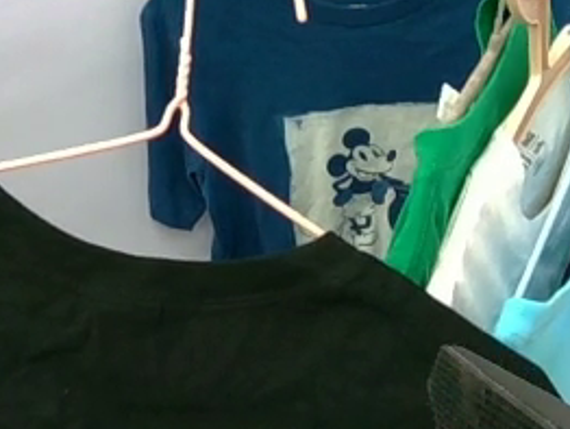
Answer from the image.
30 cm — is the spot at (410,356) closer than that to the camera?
No
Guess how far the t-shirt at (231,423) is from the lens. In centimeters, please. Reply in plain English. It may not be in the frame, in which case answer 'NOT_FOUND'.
Measured from the camera, the t-shirt at (231,423) is 39.9 cm away.
